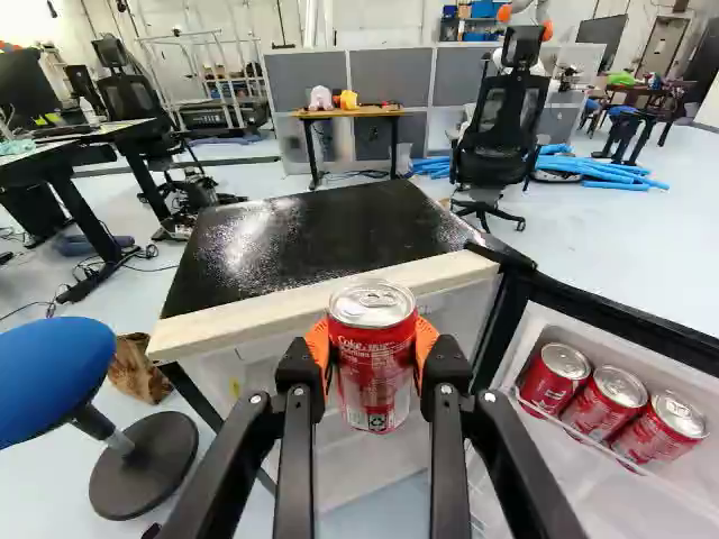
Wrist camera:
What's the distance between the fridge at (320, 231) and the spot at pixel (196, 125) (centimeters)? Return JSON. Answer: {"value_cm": 562.8}
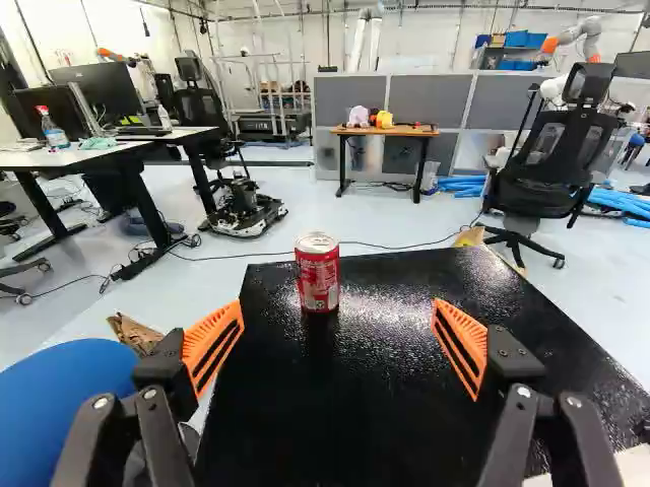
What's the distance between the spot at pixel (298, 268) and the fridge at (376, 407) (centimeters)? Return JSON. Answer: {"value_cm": 17.9}
